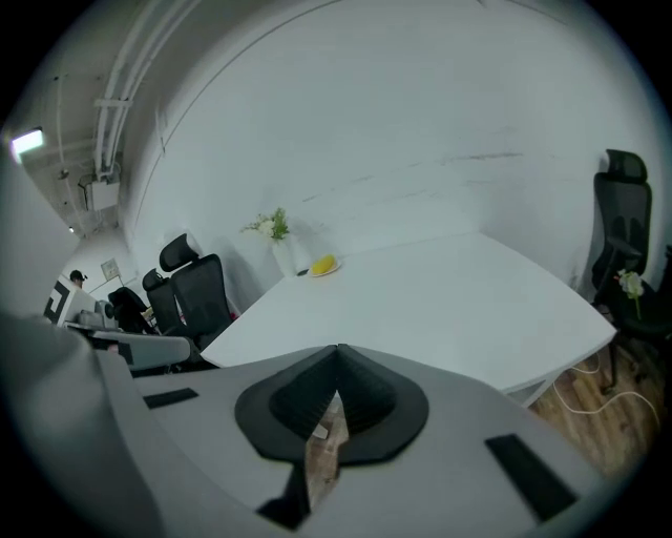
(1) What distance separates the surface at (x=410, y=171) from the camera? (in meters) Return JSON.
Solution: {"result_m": 0.555}
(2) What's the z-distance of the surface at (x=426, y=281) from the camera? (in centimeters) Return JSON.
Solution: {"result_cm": 38.1}
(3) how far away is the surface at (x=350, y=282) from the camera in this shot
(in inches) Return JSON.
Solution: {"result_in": 20.4}
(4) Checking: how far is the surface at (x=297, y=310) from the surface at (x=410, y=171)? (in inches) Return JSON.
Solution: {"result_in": 26.3}
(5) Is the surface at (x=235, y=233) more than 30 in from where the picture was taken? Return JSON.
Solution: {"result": true}
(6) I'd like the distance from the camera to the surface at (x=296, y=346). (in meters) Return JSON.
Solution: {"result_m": 0.316}
